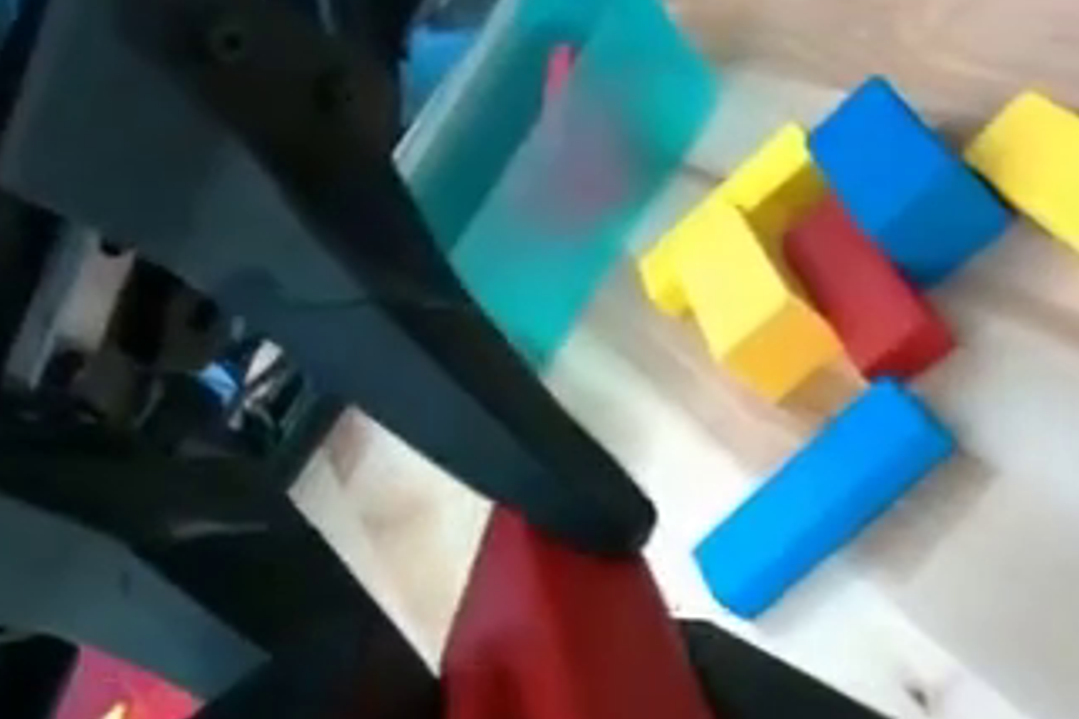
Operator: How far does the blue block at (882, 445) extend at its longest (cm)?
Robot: It measures roughly 7.4 centimetres.
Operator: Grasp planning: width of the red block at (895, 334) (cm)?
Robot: I'd put it at 2.3 centimetres.
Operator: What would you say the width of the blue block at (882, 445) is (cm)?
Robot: Probably around 2.6 centimetres.
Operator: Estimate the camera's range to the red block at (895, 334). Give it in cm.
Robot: The camera is 29.9 centimetres from the red block at (895, 334).
